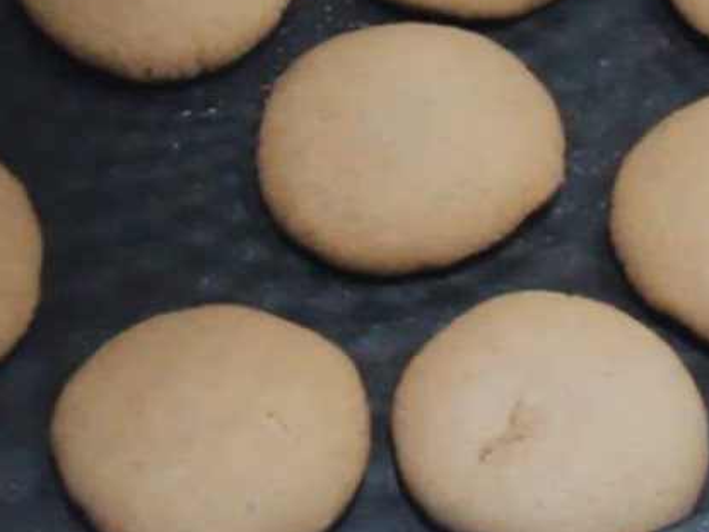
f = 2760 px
Along the camera's viewing axis, the round dough bun at <212, 442> is 62.1 centimeters out.
Seen from the camera, pixel <310, 84> lies at a depth of 67.1 centimeters.
A straight line from the round dough bun at <212, 442> to pixel <171, 445> would be 1.0 centimeters long.
Pixel <354, 132> has a depth from the camera of 66.0 centimeters.
The depth at pixel <467, 351> is 63.5 centimeters.
Along the camera's viewing axis, pixel <171, 445> is 61.8 centimeters out.
